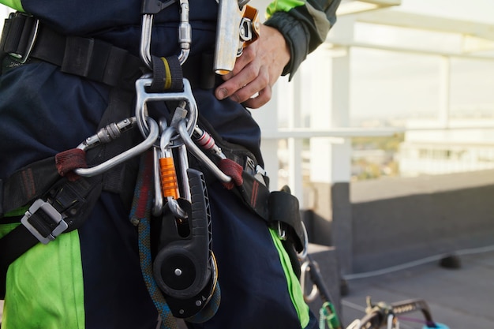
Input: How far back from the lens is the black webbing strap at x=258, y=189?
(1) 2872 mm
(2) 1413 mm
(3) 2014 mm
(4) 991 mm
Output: (4)
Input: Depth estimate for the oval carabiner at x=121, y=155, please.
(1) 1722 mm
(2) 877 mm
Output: (2)
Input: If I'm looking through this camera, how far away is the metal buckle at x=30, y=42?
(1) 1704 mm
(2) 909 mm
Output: (2)
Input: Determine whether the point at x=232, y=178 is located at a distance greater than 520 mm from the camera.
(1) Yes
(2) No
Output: (1)
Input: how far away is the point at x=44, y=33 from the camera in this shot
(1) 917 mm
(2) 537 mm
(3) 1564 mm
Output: (1)
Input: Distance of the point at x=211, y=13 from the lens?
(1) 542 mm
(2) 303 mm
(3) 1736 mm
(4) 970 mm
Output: (4)
